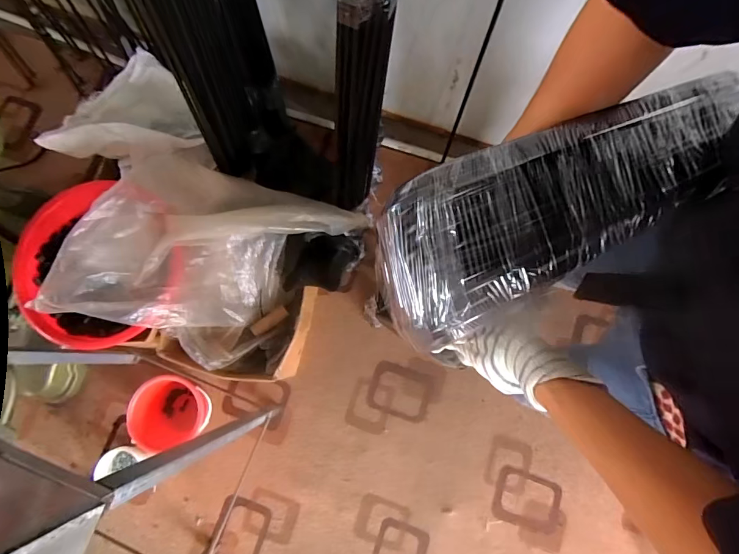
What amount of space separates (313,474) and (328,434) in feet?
0.36

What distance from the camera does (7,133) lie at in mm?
1361

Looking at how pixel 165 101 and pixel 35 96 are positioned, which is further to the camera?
pixel 35 96

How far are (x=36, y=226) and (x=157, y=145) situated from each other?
1.068 feet

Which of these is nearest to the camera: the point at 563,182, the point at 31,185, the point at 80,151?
the point at 563,182

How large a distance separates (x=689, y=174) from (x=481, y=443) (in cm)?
98.0

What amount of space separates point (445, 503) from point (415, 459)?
0.433ft

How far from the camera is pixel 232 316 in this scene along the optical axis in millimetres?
994

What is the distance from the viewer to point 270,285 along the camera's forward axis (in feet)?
3.35

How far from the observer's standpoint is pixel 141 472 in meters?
0.47

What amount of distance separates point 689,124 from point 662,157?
0.04 metres

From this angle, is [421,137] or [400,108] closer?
[400,108]

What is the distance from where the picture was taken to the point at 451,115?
3.910 ft

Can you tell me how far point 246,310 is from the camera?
3.347 ft

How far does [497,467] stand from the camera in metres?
1.10

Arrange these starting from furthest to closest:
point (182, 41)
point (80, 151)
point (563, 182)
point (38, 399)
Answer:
point (38, 399), point (80, 151), point (182, 41), point (563, 182)

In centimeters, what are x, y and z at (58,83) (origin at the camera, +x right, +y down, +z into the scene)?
(-107.0, -66.7, 138.2)

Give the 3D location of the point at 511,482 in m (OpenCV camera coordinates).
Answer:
(0.384, 0.558, 1.092)

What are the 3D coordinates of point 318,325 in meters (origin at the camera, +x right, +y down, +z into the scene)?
(-0.152, 0.145, 1.201)

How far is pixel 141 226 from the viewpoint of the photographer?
2.905ft

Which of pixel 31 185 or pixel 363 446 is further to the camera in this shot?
pixel 31 185

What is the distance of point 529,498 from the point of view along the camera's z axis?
1081mm

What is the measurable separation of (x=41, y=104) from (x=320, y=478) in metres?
1.53
